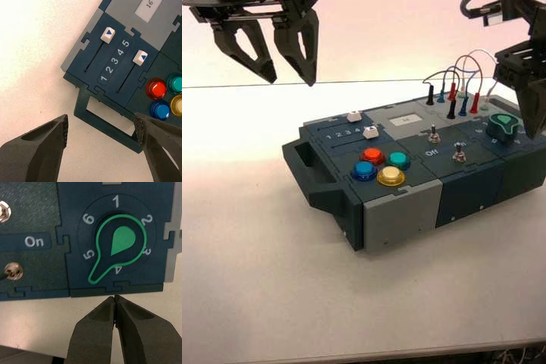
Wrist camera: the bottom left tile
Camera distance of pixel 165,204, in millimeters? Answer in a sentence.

Relative to the camera, pixel 165,204 sits at a depth of 136 millimeters.

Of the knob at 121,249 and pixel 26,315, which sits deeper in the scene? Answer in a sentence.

Depth comparison of the knob at 121,249 and pixel 26,315: the farther is pixel 26,315.

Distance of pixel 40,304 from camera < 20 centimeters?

no

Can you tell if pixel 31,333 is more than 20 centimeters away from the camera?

yes

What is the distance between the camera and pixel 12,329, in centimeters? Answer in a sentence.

From where the picture was taken, pixel 12,329 is about 29.1 centimeters away.

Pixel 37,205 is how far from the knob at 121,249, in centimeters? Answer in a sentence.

The knob at 121,249 and pixel 37,205 sit about 7.9 centimeters from each other.

